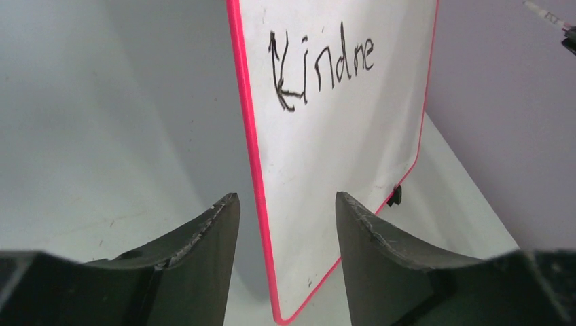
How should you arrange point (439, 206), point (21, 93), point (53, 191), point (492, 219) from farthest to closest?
point (492, 219), point (439, 206), point (21, 93), point (53, 191)

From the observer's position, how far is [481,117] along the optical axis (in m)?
0.70

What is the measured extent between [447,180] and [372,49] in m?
0.46

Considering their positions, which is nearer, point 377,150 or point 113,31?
point 377,150

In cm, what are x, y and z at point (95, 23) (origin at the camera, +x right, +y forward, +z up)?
(-26.1, 38.7, 18.7)

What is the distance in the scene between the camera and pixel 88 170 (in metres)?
0.28

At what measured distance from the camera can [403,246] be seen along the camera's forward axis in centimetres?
8.1

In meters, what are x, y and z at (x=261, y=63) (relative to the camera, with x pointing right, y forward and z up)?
(-0.018, 0.189, 0.064)

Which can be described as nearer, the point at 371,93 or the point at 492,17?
the point at 371,93

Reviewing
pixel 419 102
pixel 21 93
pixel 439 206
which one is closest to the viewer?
pixel 21 93

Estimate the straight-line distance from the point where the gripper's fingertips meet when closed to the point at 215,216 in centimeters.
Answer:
4.9

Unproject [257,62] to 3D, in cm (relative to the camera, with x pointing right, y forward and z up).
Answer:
(-2.1, 18.6, 6.4)

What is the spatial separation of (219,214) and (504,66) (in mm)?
783

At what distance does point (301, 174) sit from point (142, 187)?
0.565 ft

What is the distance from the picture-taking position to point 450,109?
75.3cm

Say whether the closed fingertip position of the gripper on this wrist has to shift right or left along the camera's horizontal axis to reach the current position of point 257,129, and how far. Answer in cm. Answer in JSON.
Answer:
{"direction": "left", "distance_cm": 2.1}

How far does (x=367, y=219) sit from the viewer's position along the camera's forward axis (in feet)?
0.34

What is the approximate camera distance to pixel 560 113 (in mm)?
595

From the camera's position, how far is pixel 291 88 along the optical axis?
0.708 feet

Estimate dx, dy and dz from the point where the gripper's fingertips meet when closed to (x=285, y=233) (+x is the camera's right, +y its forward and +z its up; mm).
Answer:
(-2, 100, -41)

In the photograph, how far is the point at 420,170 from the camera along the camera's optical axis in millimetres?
604

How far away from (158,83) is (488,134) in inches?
28.44

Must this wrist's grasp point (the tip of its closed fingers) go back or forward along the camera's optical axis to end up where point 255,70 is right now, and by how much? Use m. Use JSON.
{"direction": "forward", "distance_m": 0.037}

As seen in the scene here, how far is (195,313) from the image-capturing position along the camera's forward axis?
0.268 ft

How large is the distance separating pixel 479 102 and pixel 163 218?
0.74 meters

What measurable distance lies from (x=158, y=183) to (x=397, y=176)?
0.34 metres

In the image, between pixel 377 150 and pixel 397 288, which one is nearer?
pixel 397 288
